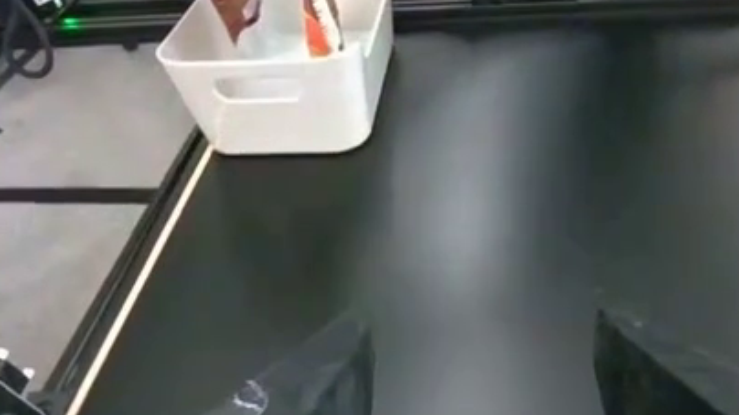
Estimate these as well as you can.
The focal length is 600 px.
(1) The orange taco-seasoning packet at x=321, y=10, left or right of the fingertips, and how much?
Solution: That's 4 in to the left.
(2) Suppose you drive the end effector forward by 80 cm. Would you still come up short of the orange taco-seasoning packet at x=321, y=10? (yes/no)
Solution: No.
